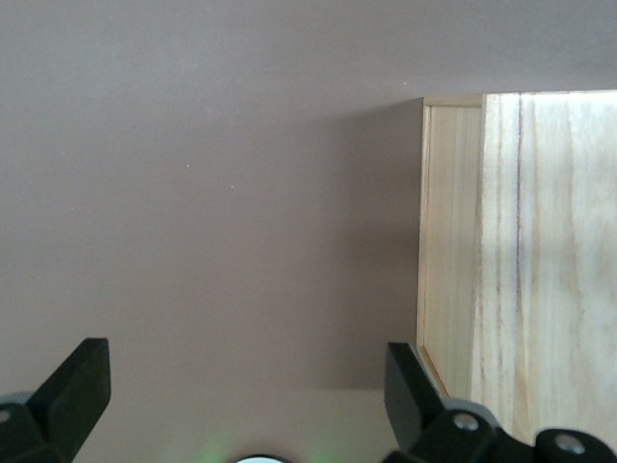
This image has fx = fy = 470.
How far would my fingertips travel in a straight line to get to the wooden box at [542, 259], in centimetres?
34.3
